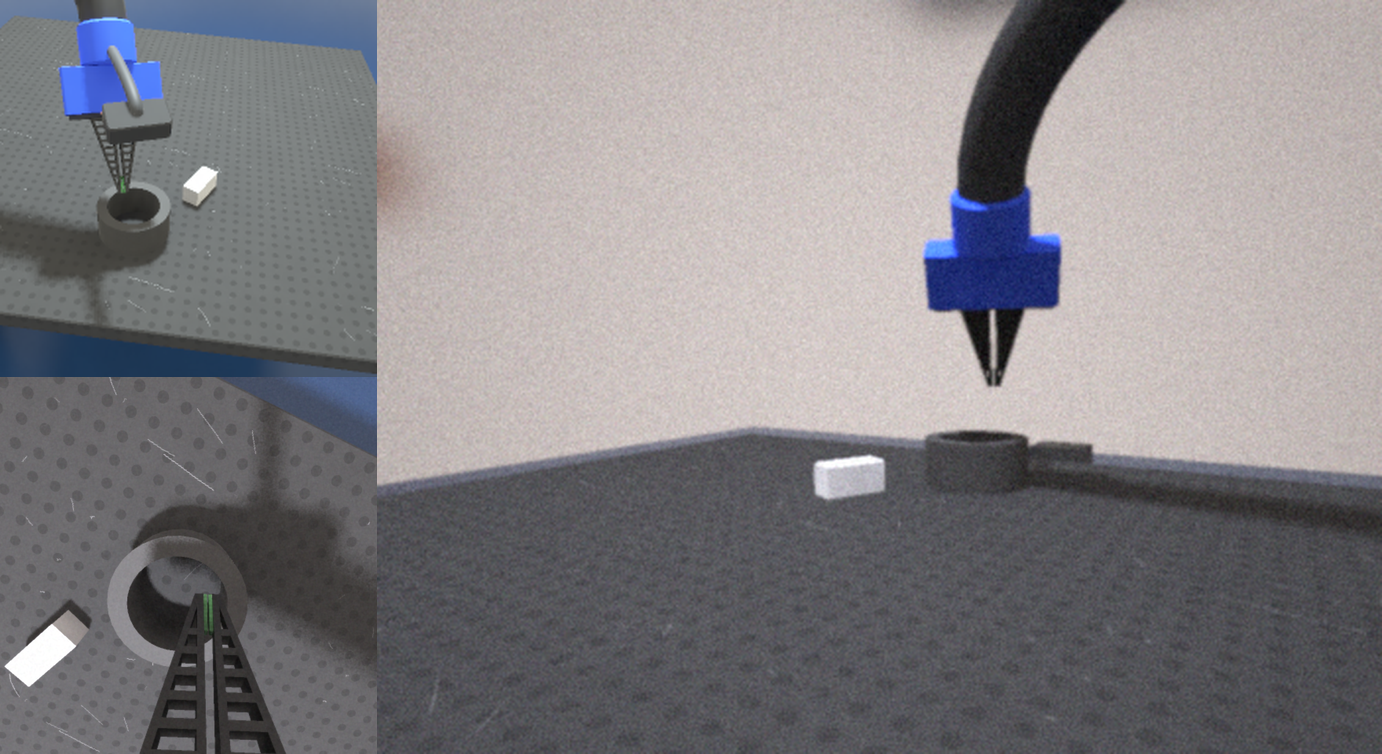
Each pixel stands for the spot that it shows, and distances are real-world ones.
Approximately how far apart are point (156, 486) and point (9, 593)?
0.172 meters

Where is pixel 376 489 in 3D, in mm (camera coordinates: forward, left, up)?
(214, -160, 65)

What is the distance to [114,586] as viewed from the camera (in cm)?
18.6

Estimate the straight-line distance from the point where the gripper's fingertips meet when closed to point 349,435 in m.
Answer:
0.991

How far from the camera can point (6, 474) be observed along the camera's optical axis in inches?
8.43

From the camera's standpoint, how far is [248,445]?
0.207 metres

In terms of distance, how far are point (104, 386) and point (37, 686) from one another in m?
0.289

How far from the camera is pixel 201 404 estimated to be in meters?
0.200

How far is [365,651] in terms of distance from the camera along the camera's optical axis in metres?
0.251

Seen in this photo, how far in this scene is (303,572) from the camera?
0.763 feet

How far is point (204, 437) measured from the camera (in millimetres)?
206

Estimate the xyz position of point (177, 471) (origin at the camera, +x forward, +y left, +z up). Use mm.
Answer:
(212, 10, 80)

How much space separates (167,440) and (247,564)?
0.126m

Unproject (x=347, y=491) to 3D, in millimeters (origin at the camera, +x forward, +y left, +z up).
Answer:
(215, -136, 63)

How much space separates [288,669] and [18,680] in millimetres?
278

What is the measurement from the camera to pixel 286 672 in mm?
258

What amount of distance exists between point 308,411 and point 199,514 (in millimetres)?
850

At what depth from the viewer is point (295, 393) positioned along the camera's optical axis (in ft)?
2.662

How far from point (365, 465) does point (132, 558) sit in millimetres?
205

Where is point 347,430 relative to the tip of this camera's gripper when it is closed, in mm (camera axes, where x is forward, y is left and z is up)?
(703, -519, 464)
